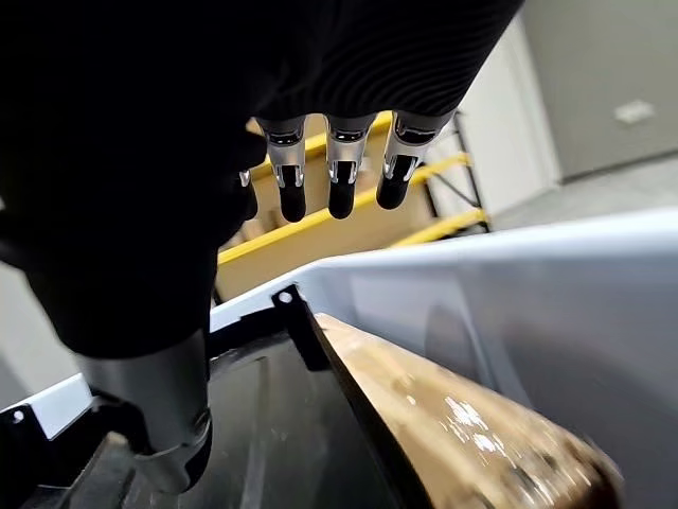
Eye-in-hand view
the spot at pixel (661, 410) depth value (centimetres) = 11.3
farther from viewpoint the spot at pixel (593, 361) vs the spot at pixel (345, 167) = spot at pixel (345, 167)
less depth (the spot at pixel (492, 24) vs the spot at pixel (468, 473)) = spot at pixel (492, 24)
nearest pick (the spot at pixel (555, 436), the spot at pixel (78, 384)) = spot at pixel (555, 436)
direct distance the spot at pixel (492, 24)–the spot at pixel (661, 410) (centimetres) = 13.6
